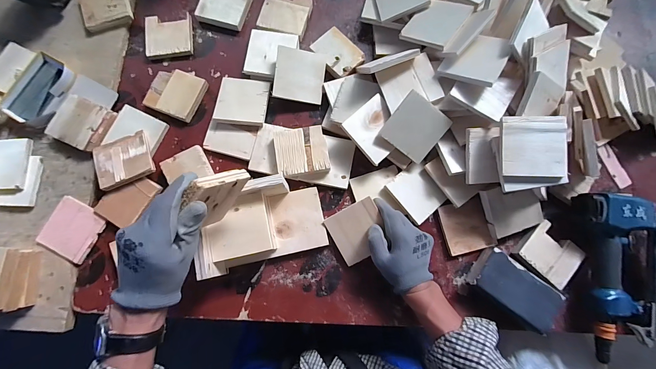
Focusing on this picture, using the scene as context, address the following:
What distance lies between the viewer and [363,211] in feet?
1.629

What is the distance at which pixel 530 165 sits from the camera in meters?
0.442

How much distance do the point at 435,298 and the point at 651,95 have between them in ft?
1.767

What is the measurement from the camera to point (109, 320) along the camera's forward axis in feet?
1.051

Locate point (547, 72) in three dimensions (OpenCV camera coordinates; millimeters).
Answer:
(338, -172, 455)

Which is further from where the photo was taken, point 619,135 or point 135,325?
point 619,135

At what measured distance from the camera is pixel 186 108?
547 mm

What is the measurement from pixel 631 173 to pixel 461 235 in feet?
1.166

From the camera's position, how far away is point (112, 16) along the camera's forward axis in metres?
0.582

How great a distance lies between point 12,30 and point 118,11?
204 millimetres

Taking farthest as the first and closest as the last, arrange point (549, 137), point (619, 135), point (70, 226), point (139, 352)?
point (619, 135) → point (70, 226) → point (549, 137) → point (139, 352)

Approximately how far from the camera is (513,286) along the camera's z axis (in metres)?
0.477

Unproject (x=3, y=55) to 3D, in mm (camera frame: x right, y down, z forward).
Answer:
(-598, -238, 545)

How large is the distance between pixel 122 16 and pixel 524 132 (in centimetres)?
76.0

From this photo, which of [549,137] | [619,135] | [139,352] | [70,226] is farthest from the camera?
[619,135]

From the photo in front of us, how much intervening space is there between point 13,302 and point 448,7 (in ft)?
2.770

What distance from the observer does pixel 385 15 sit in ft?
1.794

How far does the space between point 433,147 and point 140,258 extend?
0.453 metres

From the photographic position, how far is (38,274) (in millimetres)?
490

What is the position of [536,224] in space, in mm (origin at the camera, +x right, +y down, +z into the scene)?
(364, 70, 519)

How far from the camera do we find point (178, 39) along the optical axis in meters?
0.577

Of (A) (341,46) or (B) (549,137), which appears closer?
(B) (549,137)

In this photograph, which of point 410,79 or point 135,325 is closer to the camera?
point 135,325
